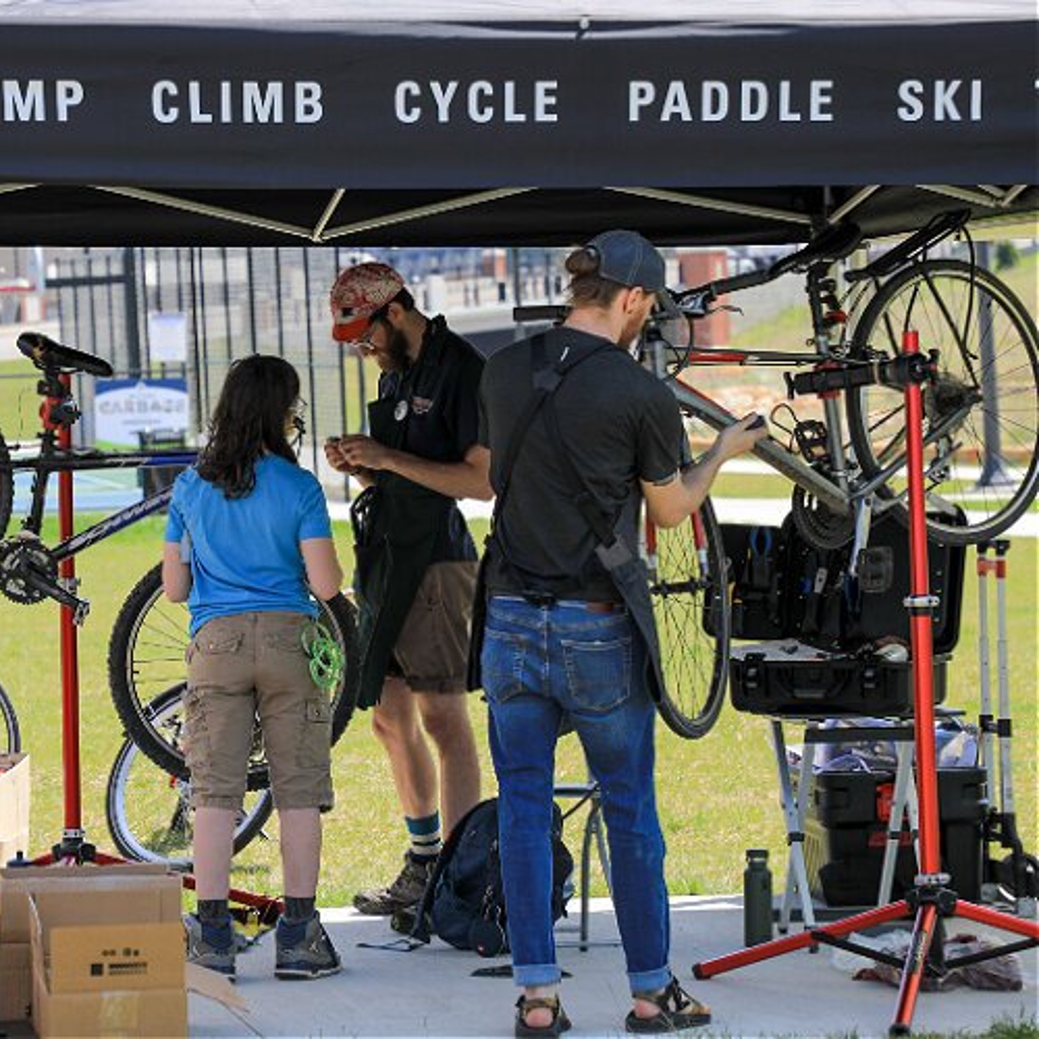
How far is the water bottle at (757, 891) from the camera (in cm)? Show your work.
Edges: (759, 848), (758, 944)
True size ≈ 26.0 cm
Apparent size = sqrt((759 - 758)^2 + (944 - 848)^2) = 96 px
Focal length ≈ 4500 px
Depth = focal length * true size / apparent size = 4500 * 26.0 / 96 = 1218.8 cm
